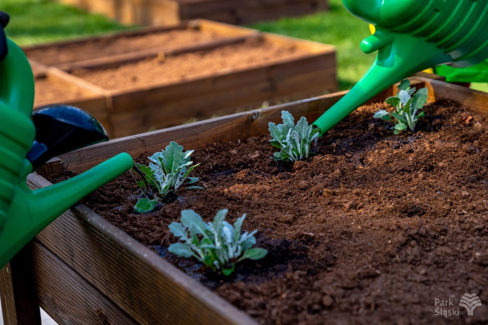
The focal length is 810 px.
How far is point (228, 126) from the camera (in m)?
1.888
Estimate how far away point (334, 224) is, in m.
1.513
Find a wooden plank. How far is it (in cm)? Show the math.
Location: (200, 132)
Edges: (64, 161), (391, 91)
Apparent size = sqrt((391 - 64)^2 + (161 - 91)^2) = 334 px
Physical size ≈ 76.4 cm
Depth = focal length * physical size / apparent size = 810 * 76.4 / 334 = 185.3 cm
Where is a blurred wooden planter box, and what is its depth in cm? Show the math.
Location: (205, 83)
Edges: (44, 103), (334, 64)
Apparent size = sqrt((334 - 44)^2 + (103 - 64)^2) = 293 px
Physical size ≈ 117.5 cm
Depth = focal length * physical size / apparent size = 810 * 117.5 / 293 = 324.8 cm
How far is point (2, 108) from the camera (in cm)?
133.4
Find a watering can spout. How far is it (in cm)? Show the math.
Location: (383, 71)
Edges: (315, 125), (423, 41)
Apparent size = sqrt((423 - 315)^2 + (125 - 41)^2) = 137 px
Physical size ≈ 31.6 cm
Depth = focal length * physical size / apparent size = 810 * 31.6 / 137 = 186.8 cm
